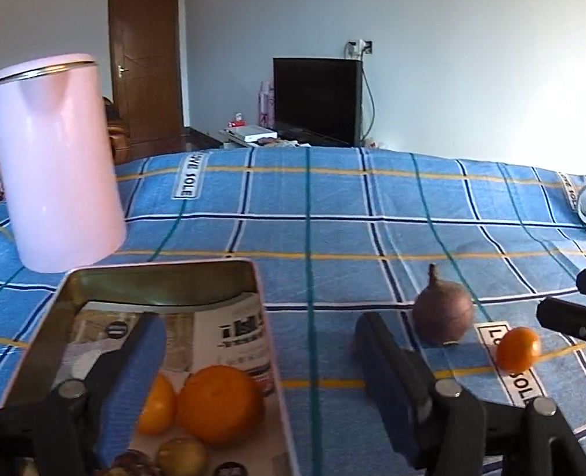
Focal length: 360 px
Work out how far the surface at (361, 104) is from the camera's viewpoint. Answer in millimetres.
1774 millimetres
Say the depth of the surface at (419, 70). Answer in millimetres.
1427 millimetres
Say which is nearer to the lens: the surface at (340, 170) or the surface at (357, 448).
the surface at (357, 448)
